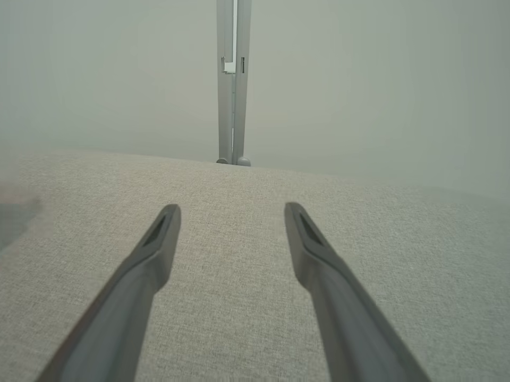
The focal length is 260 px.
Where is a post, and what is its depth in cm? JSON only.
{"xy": [226, 81], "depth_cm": 66.6}
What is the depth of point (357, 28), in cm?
55.2
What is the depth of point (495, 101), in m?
0.553
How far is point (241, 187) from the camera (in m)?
0.368
